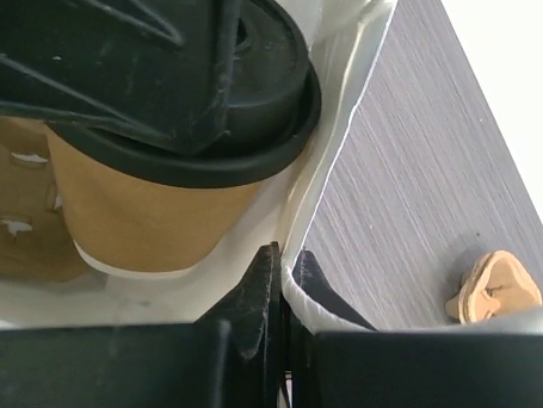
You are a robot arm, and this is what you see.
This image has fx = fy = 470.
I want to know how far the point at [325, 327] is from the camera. 0.083 m
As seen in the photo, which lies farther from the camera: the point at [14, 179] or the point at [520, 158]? the point at [520, 158]
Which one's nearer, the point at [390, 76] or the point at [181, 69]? the point at [181, 69]
